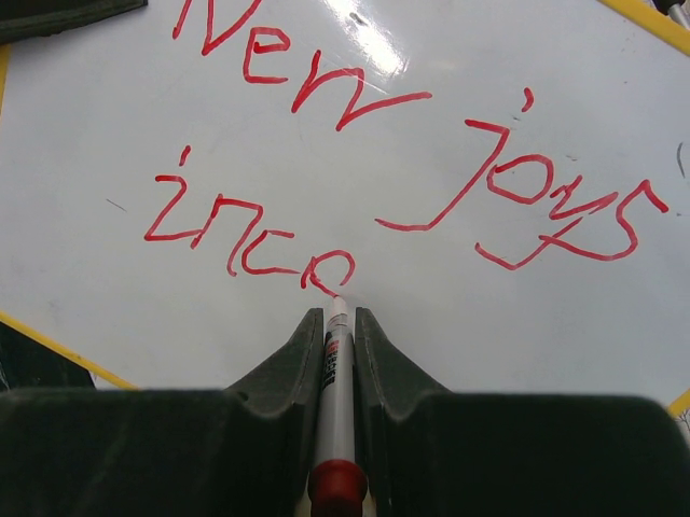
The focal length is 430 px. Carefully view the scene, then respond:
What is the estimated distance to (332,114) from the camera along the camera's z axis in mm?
169

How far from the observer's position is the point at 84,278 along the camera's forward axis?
0.217m

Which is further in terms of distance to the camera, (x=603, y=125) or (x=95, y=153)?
(x=95, y=153)

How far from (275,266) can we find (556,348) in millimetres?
129

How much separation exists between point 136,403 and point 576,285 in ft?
0.583

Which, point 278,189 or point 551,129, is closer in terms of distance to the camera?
point 551,129

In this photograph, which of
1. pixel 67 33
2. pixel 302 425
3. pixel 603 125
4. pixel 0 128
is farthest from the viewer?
pixel 0 128

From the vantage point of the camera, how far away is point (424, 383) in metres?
0.086

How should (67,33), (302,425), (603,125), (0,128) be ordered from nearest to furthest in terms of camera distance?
(302,425) → (603,125) → (67,33) → (0,128)

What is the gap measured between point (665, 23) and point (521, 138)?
5.7cm

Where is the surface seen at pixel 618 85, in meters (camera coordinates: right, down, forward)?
(0.097, -0.063, 0.149)

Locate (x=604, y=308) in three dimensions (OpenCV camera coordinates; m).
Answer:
(0.106, 0.019, 0.173)

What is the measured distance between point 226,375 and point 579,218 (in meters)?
0.180

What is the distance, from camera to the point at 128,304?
8.54 inches

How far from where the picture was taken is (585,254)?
0.551ft

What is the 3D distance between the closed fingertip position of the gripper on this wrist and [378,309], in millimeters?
47

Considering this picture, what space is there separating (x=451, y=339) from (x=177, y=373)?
144mm

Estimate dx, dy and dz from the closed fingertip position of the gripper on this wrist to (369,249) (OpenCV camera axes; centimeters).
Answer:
(1.2, -2.5, 3.5)

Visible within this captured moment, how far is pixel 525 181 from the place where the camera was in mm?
164

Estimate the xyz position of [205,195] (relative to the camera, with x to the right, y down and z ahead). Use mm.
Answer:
(-63, -30, 190)

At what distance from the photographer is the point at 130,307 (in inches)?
8.55

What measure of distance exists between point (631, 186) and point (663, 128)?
2.2 cm

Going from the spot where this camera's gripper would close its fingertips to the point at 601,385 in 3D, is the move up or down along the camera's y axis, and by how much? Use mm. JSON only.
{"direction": "down", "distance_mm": 34}

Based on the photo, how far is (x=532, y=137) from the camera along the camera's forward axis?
0.158 metres

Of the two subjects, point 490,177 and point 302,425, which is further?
point 490,177

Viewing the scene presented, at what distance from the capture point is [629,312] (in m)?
0.171

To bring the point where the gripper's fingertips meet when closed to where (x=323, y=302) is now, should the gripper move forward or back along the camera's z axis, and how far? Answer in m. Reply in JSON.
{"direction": "forward", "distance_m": 0.048}
